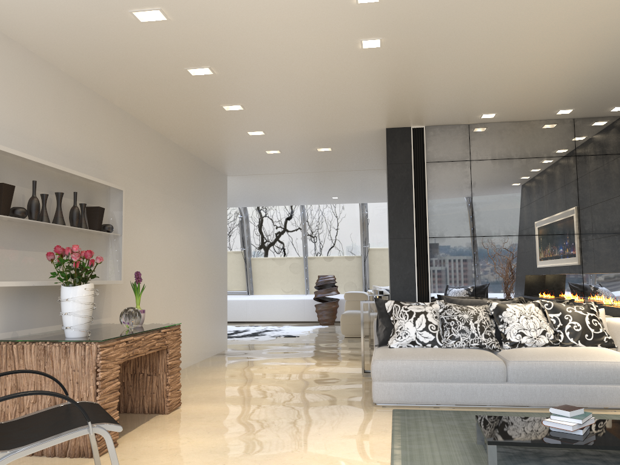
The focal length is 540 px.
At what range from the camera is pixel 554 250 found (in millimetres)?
5954

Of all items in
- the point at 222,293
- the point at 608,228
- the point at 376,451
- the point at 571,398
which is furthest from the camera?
the point at 222,293

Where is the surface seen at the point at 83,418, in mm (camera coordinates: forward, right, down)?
(2737, -1153, 946)

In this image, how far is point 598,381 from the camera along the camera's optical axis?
450 centimetres

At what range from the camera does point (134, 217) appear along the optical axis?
5721 millimetres

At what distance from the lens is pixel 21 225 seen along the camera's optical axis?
3.69 m

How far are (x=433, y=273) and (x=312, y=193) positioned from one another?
209 inches

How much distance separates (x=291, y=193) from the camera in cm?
1106

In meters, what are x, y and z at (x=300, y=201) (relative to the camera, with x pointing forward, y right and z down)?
(12.28, -0.21, -0.70)

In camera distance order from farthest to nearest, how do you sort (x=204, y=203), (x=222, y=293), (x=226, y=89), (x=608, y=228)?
(x=222, y=293) → (x=204, y=203) → (x=608, y=228) → (x=226, y=89)

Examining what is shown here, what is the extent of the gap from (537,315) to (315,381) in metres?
2.43

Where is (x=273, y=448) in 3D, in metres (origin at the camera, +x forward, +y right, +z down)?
(3.62, -0.25, 1.46)

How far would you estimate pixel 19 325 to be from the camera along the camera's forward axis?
3893 mm

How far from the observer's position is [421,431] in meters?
3.94

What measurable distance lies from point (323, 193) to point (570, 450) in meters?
8.09

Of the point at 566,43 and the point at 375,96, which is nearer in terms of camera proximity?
the point at 566,43

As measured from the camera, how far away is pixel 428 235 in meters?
6.16

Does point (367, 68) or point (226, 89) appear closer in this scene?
point (367, 68)

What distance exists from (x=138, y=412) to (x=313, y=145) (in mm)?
3966

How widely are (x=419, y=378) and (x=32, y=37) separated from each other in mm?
4085

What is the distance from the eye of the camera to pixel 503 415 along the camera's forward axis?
4.37 m

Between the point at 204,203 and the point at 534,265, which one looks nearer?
the point at 534,265

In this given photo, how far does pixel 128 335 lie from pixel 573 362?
143 inches
